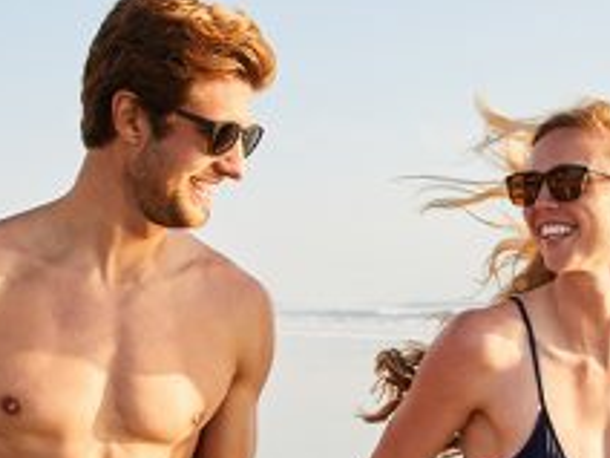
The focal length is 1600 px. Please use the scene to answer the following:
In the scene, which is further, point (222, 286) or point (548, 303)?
point (548, 303)

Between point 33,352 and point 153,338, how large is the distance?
248mm

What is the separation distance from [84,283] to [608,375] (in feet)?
4.53

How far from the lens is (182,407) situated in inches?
131

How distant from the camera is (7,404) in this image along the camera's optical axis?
3224 millimetres

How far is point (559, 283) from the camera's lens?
4083 millimetres

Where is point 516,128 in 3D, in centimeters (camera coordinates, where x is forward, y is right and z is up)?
(426, 56, 27)

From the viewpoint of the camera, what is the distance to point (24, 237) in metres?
3.37

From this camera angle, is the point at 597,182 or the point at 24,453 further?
the point at 597,182

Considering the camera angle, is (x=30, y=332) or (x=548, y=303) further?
(x=548, y=303)

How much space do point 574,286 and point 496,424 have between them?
1.50ft

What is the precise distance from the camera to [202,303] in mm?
3424

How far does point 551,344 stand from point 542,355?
0.07m

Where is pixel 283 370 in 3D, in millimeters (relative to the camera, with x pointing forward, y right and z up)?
(25067, -330, -2200)

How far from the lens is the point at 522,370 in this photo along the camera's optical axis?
3842mm

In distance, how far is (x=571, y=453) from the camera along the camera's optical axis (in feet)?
12.5

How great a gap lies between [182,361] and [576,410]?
1.06 meters

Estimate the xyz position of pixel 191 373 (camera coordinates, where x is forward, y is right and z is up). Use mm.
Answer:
(3358, -234, -299)

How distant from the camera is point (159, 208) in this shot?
3.28 m

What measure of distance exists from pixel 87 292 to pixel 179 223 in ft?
0.81

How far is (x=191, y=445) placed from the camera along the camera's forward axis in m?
3.41
